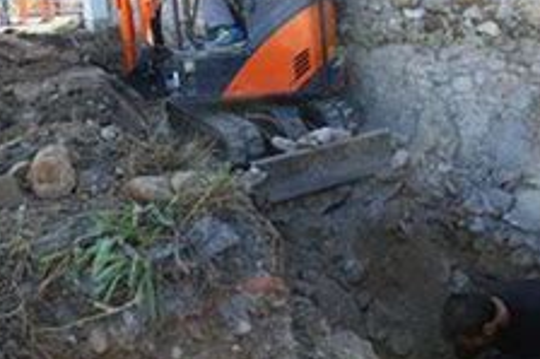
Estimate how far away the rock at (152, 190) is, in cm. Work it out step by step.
Opposite edges: (125, 190), (172, 189)
Physical size ≈ 20.8 cm
Apparent size = √((172 − 125)² + (190 − 189)²) = 47 px
Focal length ≈ 680 px
Depth = focal length × physical size / apparent size = 680 × 20.8 / 47 = 300.9 cm
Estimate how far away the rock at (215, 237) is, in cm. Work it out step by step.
Opposite edges: (191, 254), (234, 227)
Physical size ≈ 20.8 cm
Apparent size = √((234 − 191)² + (254 − 227)²) = 51 px
Depth = focal length × physical size / apparent size = 680 × 20.8 / 51 = 277.3 cm
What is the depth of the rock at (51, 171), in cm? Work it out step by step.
Opposite edges: (56, 142), (56, 199)
Physical size ≈ 26.1 cm
Apparent size = 199 − 142 = 57 px
Depth = focal length × physical size / apparent size = 680 × 26.1 / 57 = 311.4 cm
